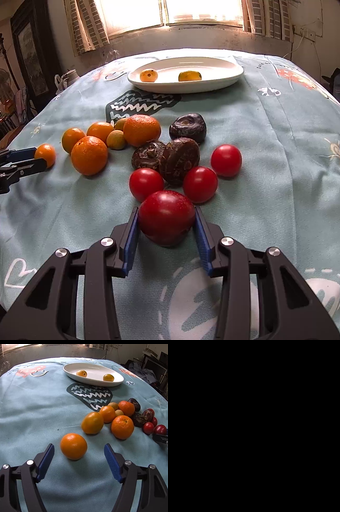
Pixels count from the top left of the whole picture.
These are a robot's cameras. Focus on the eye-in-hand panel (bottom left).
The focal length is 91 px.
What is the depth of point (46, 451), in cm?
9.0
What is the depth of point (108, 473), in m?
0.119
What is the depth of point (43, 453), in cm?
8.5
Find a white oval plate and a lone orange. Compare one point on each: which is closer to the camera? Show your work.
White oval plate: pixel (93, 382), depth ~ 25.4 cm
Lone orange: pixel (73, 446), depth ~ 11.5 cm
Depths: 11.5 < 25.4
Closer: lone orange
